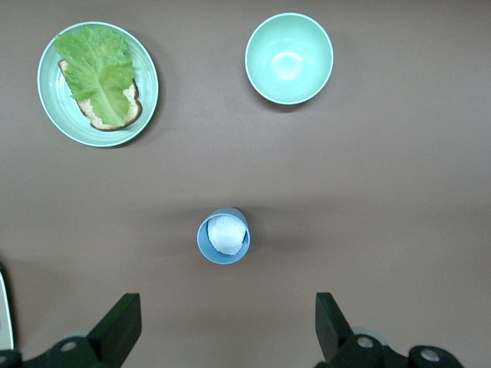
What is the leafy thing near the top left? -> It looks like a piece of lettuce.
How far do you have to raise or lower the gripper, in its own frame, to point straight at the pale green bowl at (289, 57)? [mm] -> 248 up
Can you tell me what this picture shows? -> A robot gripper is above a grey-brown surface holding a plate with lettuce on bread, an empty bowl, and a small cup with something white in it.
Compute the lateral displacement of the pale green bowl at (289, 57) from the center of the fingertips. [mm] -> 79 to the right
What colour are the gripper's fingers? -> Black
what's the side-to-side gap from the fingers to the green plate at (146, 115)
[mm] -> 164 to the left
